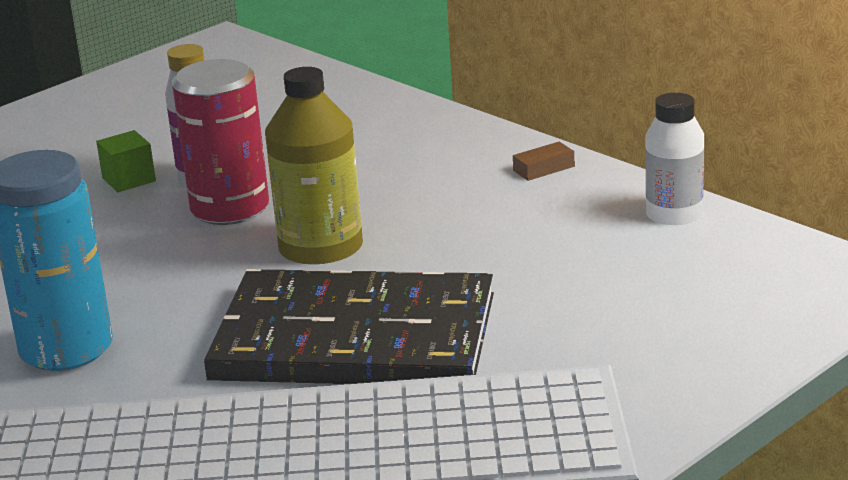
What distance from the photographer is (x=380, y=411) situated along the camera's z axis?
115.6 centimetres

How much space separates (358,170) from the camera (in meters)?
1.515

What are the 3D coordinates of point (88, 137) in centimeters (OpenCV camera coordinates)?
(-30.6, -9.4, 161.2)

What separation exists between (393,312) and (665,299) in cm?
20.0

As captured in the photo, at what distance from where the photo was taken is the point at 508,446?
1112 mm

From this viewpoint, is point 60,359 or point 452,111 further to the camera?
point 452,111

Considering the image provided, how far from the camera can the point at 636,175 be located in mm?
1473

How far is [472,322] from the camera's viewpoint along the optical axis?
1.249m

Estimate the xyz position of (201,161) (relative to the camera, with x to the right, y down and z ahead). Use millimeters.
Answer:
(-178, -63, 1413)

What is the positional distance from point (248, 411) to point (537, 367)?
20.4 centimetres

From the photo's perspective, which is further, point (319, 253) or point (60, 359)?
point (319, 253)

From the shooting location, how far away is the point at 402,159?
152.9cm

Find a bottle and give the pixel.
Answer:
(313, 173)

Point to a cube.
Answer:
(126, 161)

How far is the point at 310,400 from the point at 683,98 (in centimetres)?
40.1

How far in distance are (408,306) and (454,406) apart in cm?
13.7

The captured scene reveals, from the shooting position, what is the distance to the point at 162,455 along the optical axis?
1.128m

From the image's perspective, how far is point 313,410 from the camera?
1162 mm
